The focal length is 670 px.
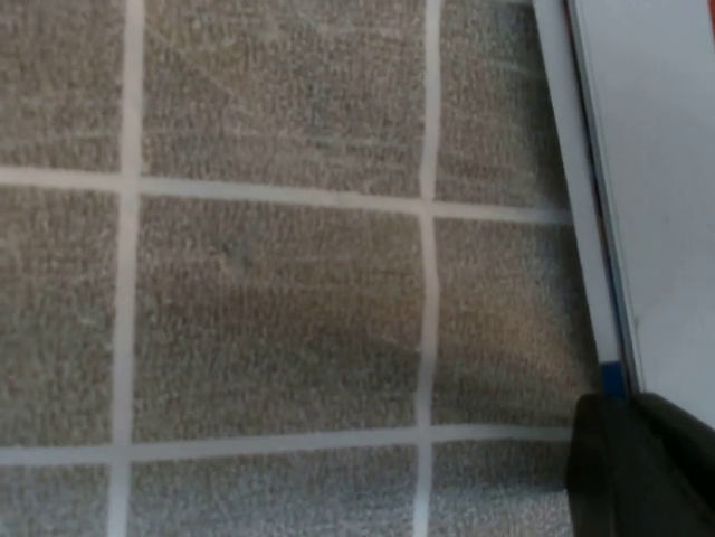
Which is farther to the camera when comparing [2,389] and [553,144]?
[553,144]

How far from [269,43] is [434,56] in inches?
1.16

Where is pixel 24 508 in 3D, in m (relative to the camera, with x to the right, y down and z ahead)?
(-0.048, 0.034, 0.096)

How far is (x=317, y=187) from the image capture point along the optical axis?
0.367ft

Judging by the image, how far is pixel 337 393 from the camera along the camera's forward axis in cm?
11.1

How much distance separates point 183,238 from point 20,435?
1.43 inches

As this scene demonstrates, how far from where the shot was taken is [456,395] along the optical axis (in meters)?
0.117

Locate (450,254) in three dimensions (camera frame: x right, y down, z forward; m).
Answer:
(0.016, -0.003, 0.118)

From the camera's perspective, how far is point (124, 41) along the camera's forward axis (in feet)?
0.342

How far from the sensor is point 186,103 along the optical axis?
0.349ft

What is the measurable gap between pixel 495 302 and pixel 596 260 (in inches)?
0.73

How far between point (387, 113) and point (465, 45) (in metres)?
0.020

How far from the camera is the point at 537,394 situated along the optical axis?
12.2cm

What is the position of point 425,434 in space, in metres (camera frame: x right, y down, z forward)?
(0.011, 0.028, 0.115)

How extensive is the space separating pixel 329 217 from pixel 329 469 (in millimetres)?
41

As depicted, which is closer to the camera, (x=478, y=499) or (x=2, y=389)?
(x=2, y=389)

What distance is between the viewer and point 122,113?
103 millimetres

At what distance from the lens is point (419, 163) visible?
0.118m

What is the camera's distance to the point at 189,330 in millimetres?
104

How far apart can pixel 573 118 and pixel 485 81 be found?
1.7 centimetres
